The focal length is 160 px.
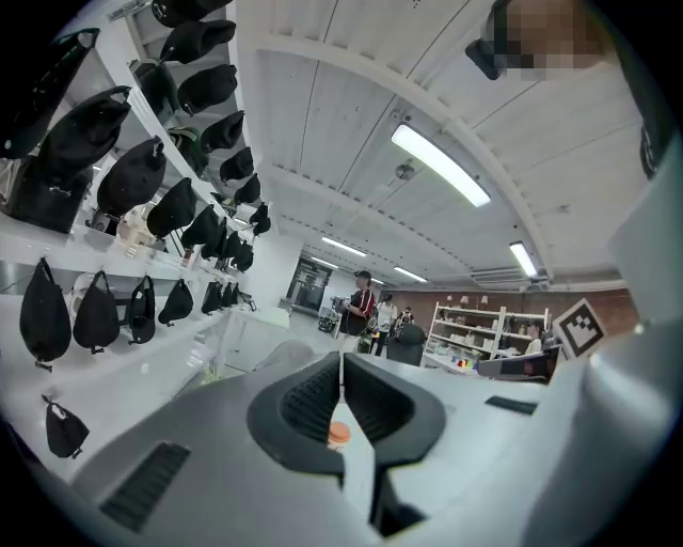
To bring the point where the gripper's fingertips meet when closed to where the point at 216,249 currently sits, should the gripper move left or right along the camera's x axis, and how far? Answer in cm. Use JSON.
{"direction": "left", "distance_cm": 79.9}

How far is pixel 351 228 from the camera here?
3735 millimetres

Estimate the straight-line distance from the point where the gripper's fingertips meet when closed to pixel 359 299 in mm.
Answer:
2072

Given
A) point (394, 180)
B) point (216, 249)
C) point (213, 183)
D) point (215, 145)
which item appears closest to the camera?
point (215, 145)

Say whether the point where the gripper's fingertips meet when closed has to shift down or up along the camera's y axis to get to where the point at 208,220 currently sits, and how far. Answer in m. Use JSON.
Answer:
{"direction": "up", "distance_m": 0.323}

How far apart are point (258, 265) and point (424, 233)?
4.459 metres

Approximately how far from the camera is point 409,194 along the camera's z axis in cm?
219.2

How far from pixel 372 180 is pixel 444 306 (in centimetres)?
416.6

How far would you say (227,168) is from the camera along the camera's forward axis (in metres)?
0.688

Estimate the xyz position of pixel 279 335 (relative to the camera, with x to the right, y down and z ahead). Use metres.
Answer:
(-0.667, 0.672, 1.619)

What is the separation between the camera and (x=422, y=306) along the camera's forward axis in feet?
16.001

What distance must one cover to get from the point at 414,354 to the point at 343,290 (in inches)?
153.79

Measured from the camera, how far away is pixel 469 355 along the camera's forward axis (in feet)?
10.404

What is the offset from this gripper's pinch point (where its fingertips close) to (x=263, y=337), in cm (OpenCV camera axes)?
(-85.6, 63.7, 148.7)

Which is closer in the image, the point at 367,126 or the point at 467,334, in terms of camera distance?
the point at 367,126

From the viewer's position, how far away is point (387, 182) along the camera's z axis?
6.810 ft

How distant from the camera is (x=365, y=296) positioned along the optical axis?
7.053ft

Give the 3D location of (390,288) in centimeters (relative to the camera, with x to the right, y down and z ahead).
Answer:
(174.7, 53.9, 557.9)

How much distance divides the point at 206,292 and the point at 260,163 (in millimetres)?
1979

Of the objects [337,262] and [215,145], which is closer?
[215,145]

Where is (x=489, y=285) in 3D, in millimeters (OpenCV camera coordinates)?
(3891, 313, 3352)

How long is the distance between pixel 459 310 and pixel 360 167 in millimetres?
4272

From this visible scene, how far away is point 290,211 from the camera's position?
3782 millimetres

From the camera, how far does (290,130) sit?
1638mm

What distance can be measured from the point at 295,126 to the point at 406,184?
5.436 ft

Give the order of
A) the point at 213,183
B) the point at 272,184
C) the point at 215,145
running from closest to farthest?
the point at 215,145 < the point at 213,183 < the point at 272,184

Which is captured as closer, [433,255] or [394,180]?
[394,180]
